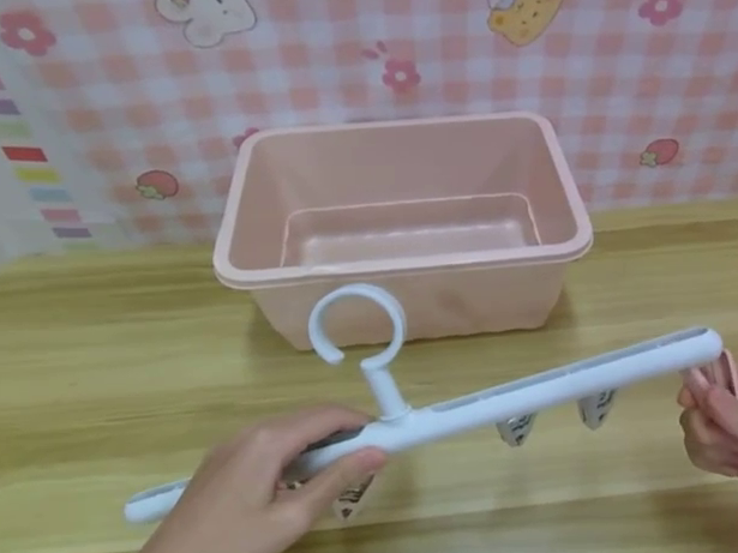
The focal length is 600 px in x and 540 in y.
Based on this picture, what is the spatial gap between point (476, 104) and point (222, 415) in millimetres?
392

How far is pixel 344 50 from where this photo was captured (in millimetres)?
536

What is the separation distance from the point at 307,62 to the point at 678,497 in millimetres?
506

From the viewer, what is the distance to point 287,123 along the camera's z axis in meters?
0.600

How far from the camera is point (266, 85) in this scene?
0.564 meters

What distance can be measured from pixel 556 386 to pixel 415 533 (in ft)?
0.631

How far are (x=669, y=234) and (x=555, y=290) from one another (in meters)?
0.203

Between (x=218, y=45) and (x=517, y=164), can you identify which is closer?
(x=218, y=45)

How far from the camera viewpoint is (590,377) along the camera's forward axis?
0.323m

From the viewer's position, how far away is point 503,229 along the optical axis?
658mm

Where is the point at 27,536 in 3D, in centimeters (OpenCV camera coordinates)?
(-24.5, 21.2, 49.4)

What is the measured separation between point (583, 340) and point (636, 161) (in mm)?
232

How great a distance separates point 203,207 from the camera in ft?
2.169

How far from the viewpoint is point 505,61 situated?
0.535 metres

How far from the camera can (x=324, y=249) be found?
685mm

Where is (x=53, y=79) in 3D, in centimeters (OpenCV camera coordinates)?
(-25.4, -18.1, 54.7)

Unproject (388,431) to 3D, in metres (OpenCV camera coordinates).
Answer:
(0.012, 0.101, 0.355)

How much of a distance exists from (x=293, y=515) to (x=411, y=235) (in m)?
0.408

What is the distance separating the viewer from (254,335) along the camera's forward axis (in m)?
0.595
